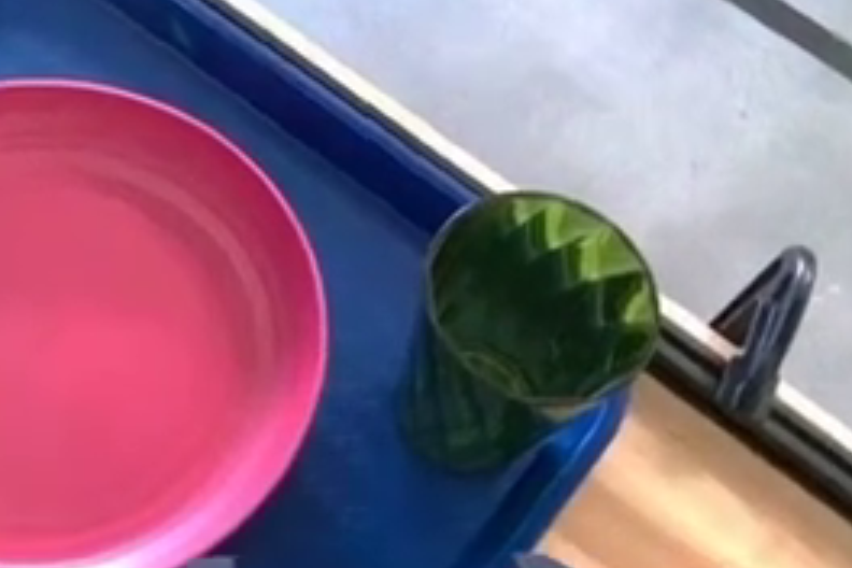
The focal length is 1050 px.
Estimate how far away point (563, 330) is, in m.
0.45
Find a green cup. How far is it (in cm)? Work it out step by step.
Position in the image: (540, 292)
Edges: (509, 461), (563, 198)
Size in pixels = √((563 - 509)² + (461 - 198)²) = 268 px
Actual size ≈ 10.7 cm
Depth = focal length · actual size / size in pixels = 1050 · 10.7 / 268 = 41.9 cm
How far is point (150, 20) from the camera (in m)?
0.56
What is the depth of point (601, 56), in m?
1.72
